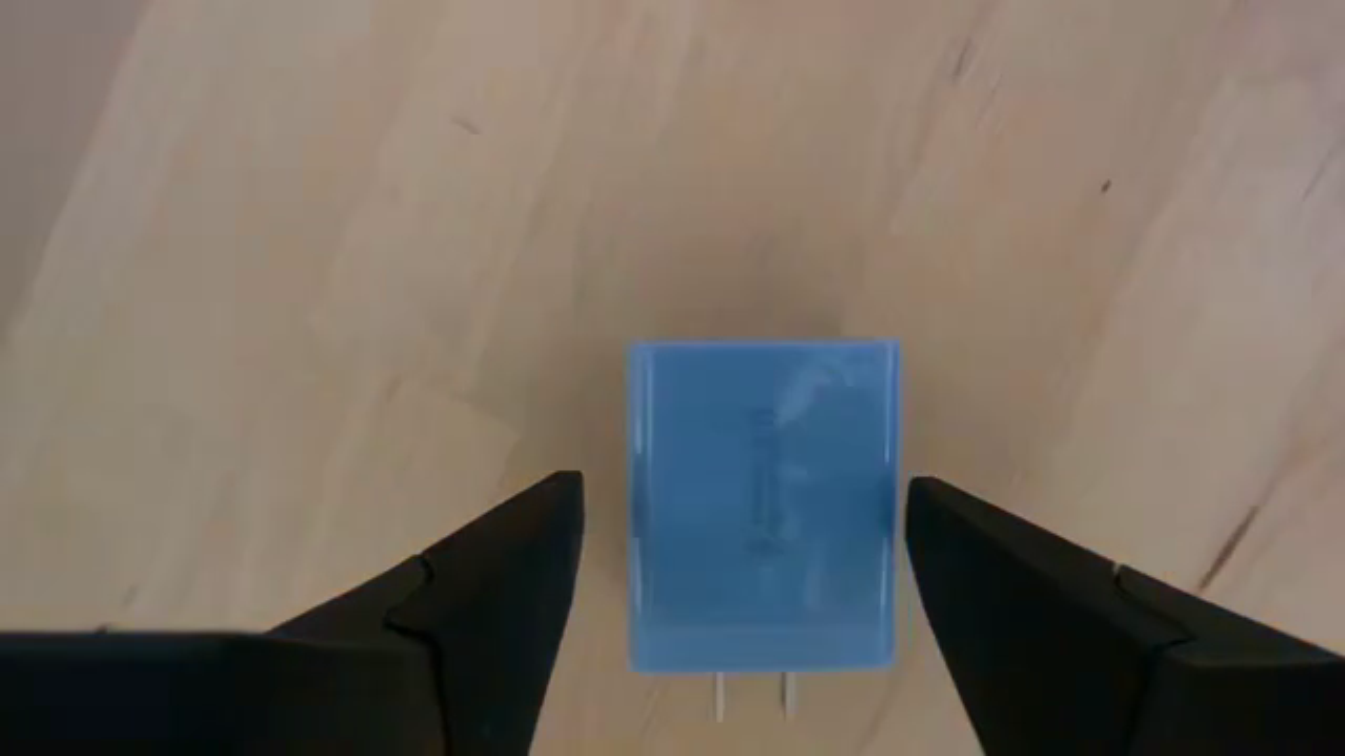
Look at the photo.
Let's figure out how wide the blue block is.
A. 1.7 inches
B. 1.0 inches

A.

